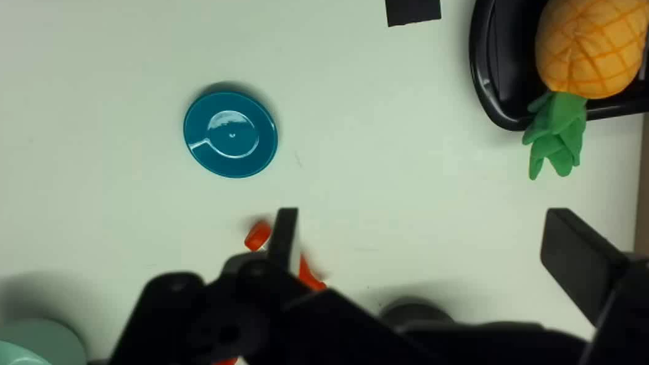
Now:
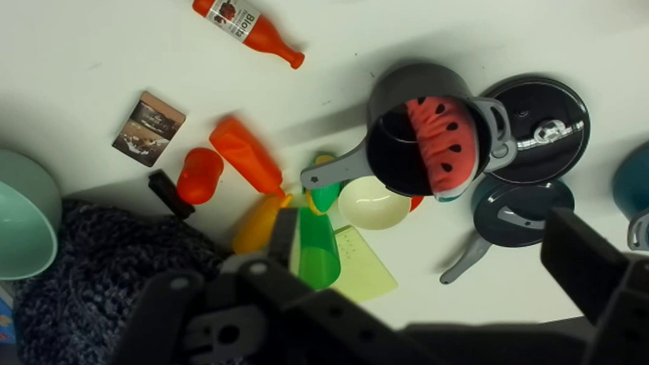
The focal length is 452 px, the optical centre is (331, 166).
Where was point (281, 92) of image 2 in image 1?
hidden
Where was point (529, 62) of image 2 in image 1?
[509, 312]
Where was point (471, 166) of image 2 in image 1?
out of view
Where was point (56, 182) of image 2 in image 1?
[85, 348]
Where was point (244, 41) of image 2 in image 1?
hidden
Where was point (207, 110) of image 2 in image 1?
hidden
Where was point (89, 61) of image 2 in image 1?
[145, 262]
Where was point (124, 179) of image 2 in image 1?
hidden
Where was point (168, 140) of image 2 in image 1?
hidden
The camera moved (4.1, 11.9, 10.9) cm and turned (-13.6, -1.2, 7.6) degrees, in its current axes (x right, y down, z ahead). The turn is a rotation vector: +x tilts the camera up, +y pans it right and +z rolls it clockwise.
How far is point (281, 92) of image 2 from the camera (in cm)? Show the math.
Same point in image 1: hidden, so can't triangulate
Depth: about 47.7 cm
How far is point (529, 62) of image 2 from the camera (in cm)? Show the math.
Same point in image 1: (509, 312)
Lens distortion: small
Without the rotation = (509, 312) rotated by (13.6, 1.2, -7.6) degrees = (523, 177)
Parallax in y = 177 - 62 = 115 px
Pixels from centre = 177 - 166 = 11 px
Depth = (focal length * move down - pixels from centre * move ahead) / parallax = (452 * 11.9 - 11 * 10.9) / 115 = (5378.8 - 119.9) / 115 = 5258.9 / 115 = 45.7 cm
